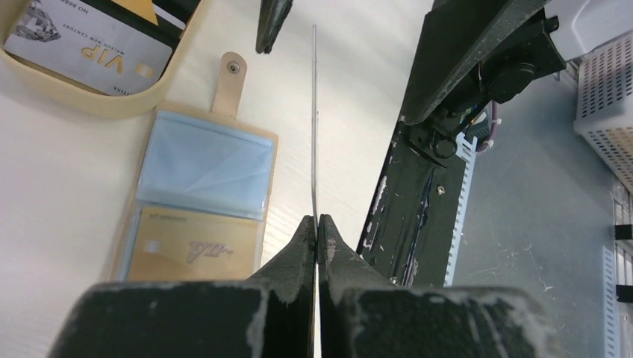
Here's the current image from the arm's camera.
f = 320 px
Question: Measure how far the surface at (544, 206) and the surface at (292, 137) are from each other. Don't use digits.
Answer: forty-two centimetres

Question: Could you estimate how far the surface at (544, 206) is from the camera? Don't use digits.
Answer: forty-nine centimetres

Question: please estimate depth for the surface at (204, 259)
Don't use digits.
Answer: twenty-four centimetres

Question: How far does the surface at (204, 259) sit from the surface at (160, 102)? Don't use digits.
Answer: thirteen centimetres

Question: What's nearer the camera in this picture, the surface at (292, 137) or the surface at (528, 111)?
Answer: the surface at (292, 137)

